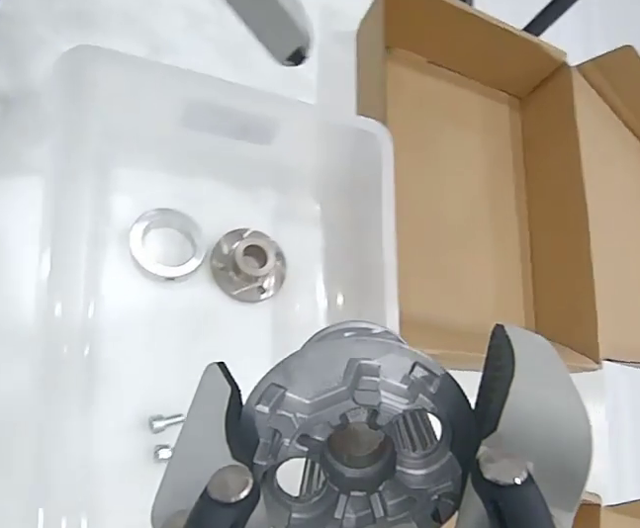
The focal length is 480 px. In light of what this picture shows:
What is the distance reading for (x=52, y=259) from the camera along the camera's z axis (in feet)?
1.085

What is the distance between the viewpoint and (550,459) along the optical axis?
84mm

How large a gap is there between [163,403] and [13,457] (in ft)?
0.290

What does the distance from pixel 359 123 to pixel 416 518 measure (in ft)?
0.940

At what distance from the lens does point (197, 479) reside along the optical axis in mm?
88

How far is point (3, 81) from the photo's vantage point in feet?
1.189

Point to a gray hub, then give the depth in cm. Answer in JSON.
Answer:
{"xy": [354, 454], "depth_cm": 10.7}

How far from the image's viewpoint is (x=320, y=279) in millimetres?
391

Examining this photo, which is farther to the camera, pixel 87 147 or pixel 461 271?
pixel 461 271

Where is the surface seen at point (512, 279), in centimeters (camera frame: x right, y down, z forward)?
(19.4, 1.7, 46.7)

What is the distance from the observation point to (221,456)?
0.300 ft

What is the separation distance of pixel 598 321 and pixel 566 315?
3.2 cm

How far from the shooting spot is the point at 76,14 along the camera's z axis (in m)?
0.403

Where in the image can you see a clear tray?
(86, 78)

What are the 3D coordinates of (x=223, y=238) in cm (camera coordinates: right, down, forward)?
(-7.1, -1.5, 36.3)

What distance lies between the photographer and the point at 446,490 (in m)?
0.101

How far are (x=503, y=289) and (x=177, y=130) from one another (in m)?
0.321

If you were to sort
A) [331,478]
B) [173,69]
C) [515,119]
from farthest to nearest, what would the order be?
[515,119] > [173,69] > [331,478]
